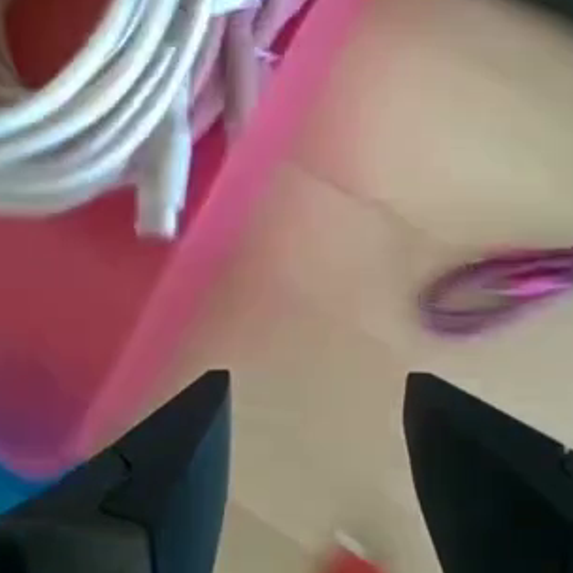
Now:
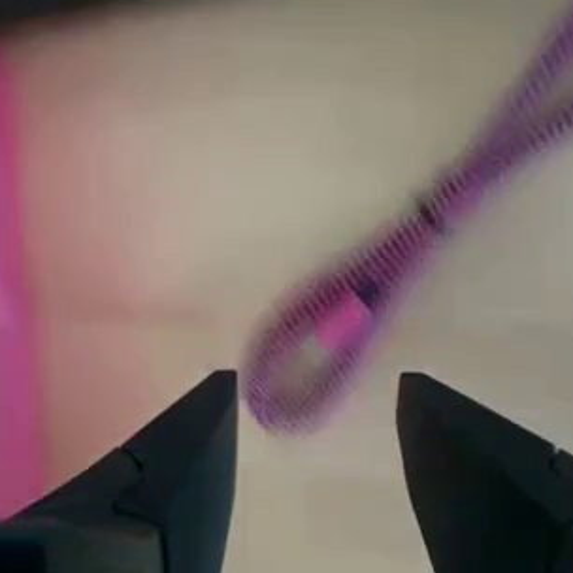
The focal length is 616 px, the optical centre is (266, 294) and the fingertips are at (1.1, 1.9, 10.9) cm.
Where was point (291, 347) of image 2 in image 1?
[473, 285]
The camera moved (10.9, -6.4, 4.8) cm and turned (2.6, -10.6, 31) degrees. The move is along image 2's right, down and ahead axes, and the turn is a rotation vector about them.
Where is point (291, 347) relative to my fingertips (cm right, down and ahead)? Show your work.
In image 1: (473, 285)
Lens distortion: small
Without the rotation = (473, 285) rotated by (-2.6, 10.6, -31) degrees = (572, 167)
Parallax in x = 572 − 291 = 281 px
Pixels from centre = 572 − 266 = 306 px
Depth = (focal length × move right − pixels from centre × move ahead) ÷ parallax = (616 × 10.9 − 306 × 4.8) ÷ 281 = (6714.4 − 1468.8) ÷ 281 = 5245.6 ÷ 281 = 18.7 cm
Right of the camera = (x − centre x) × depth ÷ focal length = (291 − 266) × 18.7 ÷ 616 = 0.8 cm
Down from the camera = (y − centre y) × depth ÷ focal length = (347 − 294) × 18.7 ÷ 616 = 1.6 cm
From the fingertips = (right, down, depth) − fingertips = (0.8, 1.6, 18.7) − (1.1, 1.9, 10.9) = (-0.3, -0.3, 7.8) cm
Between the fingers? no
